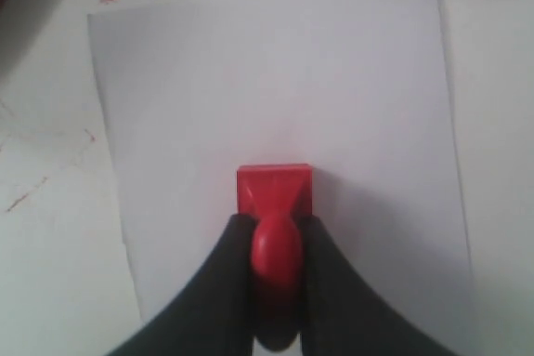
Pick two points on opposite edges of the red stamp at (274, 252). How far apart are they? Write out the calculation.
Actual span ~ 3.9 cm
Opposite edges: (274, 164), (274, 320)
Span in pixels = 320 - 164 = 156 px
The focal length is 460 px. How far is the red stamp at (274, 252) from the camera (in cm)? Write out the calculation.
Distance = focal length * actual span / span in pixels = 460 * 3.9 / 156 = 11.5 cm
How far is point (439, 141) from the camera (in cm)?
13.3
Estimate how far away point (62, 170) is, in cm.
13.9
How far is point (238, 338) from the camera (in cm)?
8.2
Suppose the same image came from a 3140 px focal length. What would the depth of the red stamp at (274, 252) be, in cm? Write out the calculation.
Distance = focal length * actual span / span in pixels = 3140 * 3.9 / 156 = 78.5 cm
